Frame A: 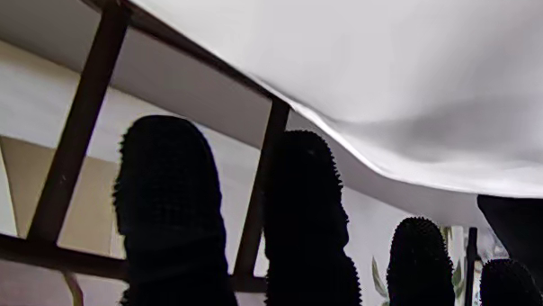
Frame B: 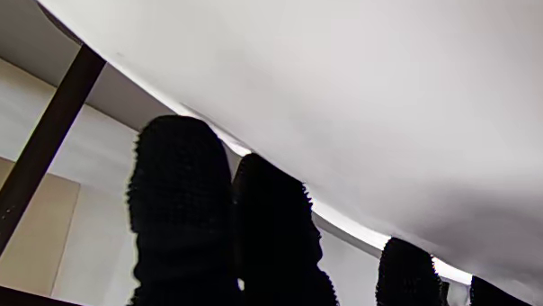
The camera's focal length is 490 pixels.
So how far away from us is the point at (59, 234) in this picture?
52.1 cm
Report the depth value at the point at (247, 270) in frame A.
38.9 cm
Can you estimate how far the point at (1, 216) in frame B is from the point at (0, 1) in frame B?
14.4 cm
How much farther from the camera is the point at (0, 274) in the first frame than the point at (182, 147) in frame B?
19.1 cm
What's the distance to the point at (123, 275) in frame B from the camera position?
57.2 cm
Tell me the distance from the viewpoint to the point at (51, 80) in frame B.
49.0 cm
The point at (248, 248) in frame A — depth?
39.3 cm
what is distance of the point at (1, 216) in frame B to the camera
30.9 cm
